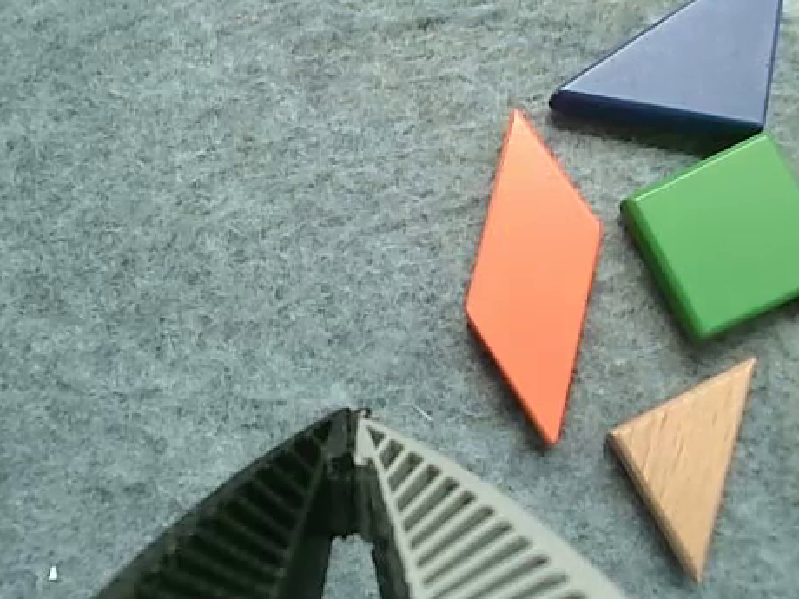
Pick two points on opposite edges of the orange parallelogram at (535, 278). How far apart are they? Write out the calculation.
True span ≈ 2.5 cm
Opposite edges: (475, 265), (590, 290)
Span in pixels = √((590 − 475)² + (290 − 265)²) = 118 px
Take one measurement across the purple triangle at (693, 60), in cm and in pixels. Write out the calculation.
True span ≈ 3.2 cm
Opposite edges: (665, 17), (744, 135)
Span in pixels = √((744 − 665)² + (135 − 17)²) = 142 px
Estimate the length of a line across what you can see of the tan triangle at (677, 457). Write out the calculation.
True span ≈ 2.5 cm
Opposite edges: (609, 441), (728, 470)
Span in pixels = √((728 − 609)² + (470 − 441)²) = 122 px
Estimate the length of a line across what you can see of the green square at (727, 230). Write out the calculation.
True span ≈ 3.5 cm
Opposite edges: (696, 165), (767, 312)
Span in pixels = √((767 − 696)² + (312 − 165)²) = 163 px
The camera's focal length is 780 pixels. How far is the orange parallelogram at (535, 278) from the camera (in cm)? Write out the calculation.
Depth = focal length × true span ÷ span in pixels = 780 × 2.5 ÷ 118 = 16.5 cm
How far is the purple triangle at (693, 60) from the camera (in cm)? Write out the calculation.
Depth = focal length × true span ÷ span in pixels = 780 × 3.2 ÷ 142 = 17.6 cm
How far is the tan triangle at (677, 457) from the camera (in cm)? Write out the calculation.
Depth = focal length × true span ÷ span in pixels = 780 × 2.5 ÷ 122 = 16.0 cm
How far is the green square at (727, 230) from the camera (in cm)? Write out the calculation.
Depth = focal length × true span ÷ span in pixels = 780 × 3.5 ÷ 163 = 16.7 cm
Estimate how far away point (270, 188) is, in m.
0.189
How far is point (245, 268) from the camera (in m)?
0.186
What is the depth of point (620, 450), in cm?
16.6
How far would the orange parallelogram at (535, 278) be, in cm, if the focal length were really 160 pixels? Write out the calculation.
Depth = focal length × true span ÷ span in pixels = 160 × 2.5 ÷ 118 = 3.4 cm
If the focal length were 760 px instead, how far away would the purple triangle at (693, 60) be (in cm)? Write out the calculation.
Depth = focal length × true span ÷ span in pixels = 760 × 3.2 ÷ 142 = 17.1 cm
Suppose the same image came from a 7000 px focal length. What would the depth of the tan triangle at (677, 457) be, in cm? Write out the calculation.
Depth = focal length × true span ÷ span in pixels = 7000 × 2.5 ÷ 122 = 143.4 cm
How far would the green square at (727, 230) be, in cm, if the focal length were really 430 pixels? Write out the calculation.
Depth = focal length × true span ÷ span in pixels = 430 × 3.5 ÷ 163 = 9.2 cm
